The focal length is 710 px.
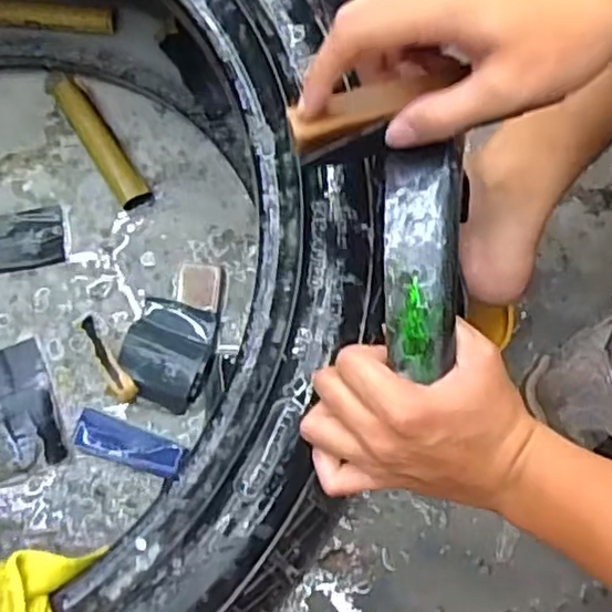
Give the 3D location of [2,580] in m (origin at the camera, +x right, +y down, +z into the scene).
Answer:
(-0.159, 0.145, 0.374)

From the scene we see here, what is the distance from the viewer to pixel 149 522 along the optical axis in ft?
1.296

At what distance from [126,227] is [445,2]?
45.8 centimetres

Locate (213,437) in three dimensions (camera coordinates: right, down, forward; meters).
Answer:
(-0.053, 0.075, 0.406)

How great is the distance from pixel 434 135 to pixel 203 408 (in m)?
0.384

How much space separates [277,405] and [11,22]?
53.4 centimetres

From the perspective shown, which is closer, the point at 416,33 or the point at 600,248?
the point at 416,33

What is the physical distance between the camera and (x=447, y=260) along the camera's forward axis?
1.116 ft

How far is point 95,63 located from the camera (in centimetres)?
70.8

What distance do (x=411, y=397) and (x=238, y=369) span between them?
0.117 m

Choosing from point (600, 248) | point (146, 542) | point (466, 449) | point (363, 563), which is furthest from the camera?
point (600, 248)

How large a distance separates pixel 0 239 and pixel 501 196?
0.468 m

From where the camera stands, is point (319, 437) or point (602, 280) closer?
point (319, 437)

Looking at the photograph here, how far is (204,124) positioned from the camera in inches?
26.87

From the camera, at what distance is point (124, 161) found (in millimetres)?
693

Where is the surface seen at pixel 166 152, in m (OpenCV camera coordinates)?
(-0.137, -0.151, 0.719)

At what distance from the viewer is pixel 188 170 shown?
0.714 m

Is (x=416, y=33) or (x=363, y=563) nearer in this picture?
(x=416, y=33)

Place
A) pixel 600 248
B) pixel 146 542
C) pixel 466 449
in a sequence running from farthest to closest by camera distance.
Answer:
pixel 600 248
pixel 146 542
pixel 466 449

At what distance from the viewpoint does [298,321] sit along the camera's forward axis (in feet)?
1.327

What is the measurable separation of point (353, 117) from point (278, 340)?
13.4cm

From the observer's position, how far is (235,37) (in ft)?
1.526

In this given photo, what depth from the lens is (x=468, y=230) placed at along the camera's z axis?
512mm
